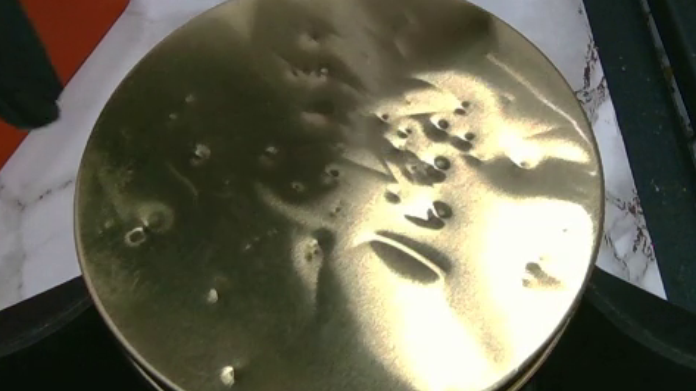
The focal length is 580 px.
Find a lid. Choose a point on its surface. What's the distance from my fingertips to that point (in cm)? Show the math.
Where the fingertips would meet: pixel (360, 238), depth: about 14.9 cm
Lid: pixel (340, 184), depth: about 8.7 cm
Ahead = object depth - fingertip depth = 8.7 - 14.9 = -6.2 cm
Right of the fingertips: about 0.0 cm
Down from the fingertips: about -1.6 cm
Distance = sqrt(ahead^2 + right^2 + down^2) = sqrt((-6.2)^2 + 0.0^2 + (-1.6)^2) = 6.4 cm
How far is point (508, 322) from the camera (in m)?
0.077
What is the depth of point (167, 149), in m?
0.090
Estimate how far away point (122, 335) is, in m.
0.076
